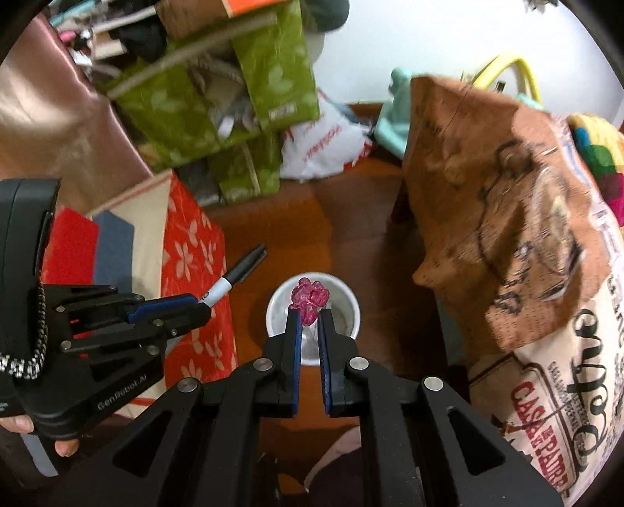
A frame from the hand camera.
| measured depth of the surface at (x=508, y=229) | 212 millimeters |
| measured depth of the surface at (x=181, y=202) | 480 millimeters |
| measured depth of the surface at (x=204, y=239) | 564 millimeters |
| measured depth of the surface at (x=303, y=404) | 537 millimeters |
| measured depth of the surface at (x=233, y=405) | 58 millimeters |
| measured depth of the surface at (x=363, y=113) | 923 millimeters |
